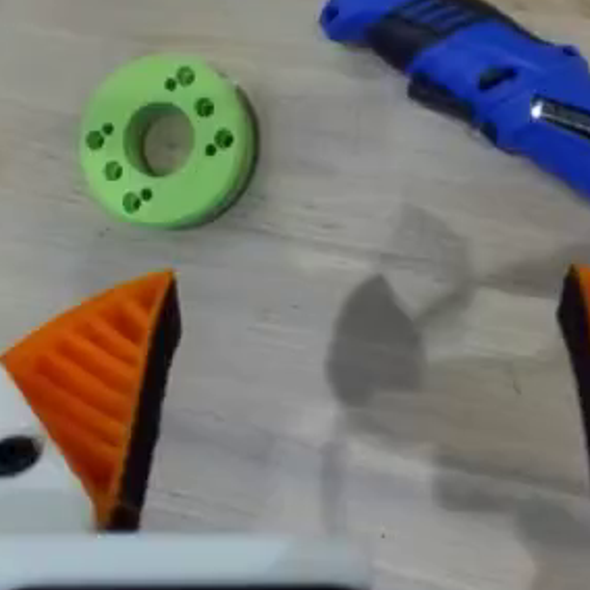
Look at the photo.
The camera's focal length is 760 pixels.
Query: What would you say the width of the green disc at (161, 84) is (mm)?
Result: Around 92 millimeters, I'd say.
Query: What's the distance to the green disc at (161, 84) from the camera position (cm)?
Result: The camera is 38.4 centimeters from the green disc at (161, 84).
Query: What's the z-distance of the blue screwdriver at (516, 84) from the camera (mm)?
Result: Looks like 335 millimeters.
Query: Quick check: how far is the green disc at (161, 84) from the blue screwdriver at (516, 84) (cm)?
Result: Best guess: 17.7 centimeters.
